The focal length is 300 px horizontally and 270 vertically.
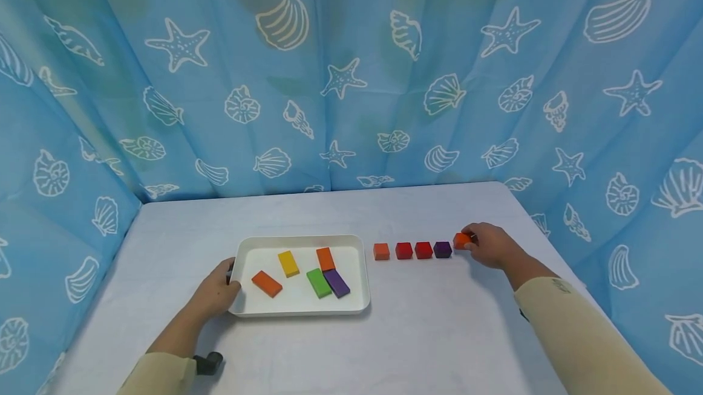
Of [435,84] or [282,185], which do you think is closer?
[435,84]

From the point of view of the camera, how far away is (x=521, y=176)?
2.902 feet

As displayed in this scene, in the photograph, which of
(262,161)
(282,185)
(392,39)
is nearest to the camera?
(392,39)

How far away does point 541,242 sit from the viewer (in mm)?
719

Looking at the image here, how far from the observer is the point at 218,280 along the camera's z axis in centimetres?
53.0

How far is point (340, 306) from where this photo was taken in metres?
0.588

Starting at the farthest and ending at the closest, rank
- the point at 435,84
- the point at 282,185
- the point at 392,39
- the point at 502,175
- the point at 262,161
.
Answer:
the point at 502,175 > the point at 282,185 > the point at 262,161 > the point at 435,84 > the point at 392,39

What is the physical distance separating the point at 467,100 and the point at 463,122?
0.197 feet

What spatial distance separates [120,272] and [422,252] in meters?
0.647

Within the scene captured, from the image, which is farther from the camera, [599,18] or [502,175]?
[502,175]

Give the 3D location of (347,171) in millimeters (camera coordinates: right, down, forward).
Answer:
(-11, -76, 794)

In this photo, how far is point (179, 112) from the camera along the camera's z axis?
0.584 m

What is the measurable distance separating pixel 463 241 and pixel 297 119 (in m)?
0.468

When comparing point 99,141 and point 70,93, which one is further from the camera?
point 99,141

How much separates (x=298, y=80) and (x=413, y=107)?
0.844 feet

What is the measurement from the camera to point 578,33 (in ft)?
2.001

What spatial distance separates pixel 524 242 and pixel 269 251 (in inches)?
22.70

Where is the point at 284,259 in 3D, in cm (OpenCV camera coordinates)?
(-14.6, 14.9, 64.5)

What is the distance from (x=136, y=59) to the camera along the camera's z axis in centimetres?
51.6

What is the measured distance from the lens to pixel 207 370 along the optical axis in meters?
0.466

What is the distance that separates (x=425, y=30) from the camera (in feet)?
1.792

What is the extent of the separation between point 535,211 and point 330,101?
2.263 feet

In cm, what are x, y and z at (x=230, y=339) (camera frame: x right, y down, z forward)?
(-22.0, 28.4, 53.1)
